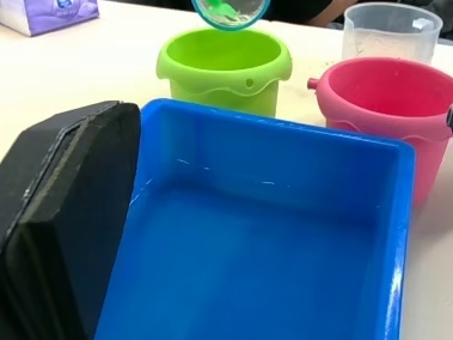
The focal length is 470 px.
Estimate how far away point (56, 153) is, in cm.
6.6
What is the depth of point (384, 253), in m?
0.233
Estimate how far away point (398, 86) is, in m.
0.390
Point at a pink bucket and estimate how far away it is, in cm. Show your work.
Pixel: (402, 99)
Edges: (344, 61), (445, 151)
Size in the image = √((445 - 344)² + (151 - 61)²) = 135 px
Real size ≈ 10.7 cm
Depth = focal length · real size / size in the image = 470 · 10.7 / 135 = 37.3 cm
